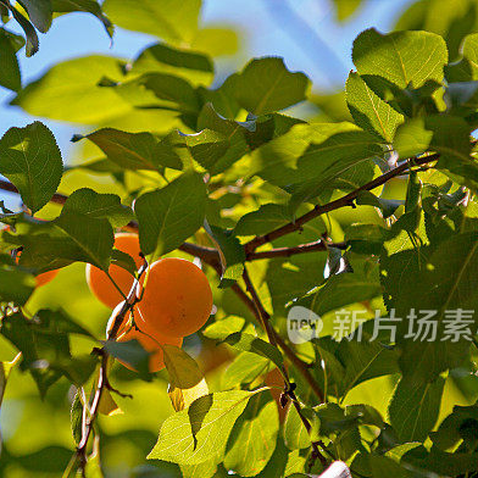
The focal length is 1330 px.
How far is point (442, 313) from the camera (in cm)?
43.5
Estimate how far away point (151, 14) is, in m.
0.624
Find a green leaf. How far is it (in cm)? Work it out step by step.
Position in the image: (77, 92)
Endpoints: (12, 100), (121, 79)
Size in pixels = √((121 − 12)² + (100 − 79)²) = 111 px
True size ≈ 5.2 cm
Depth = focal length × true size ÷ size in pixels = 1330 × 5.2 ÷ 111 = 62.3 cm
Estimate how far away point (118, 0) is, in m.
0.616
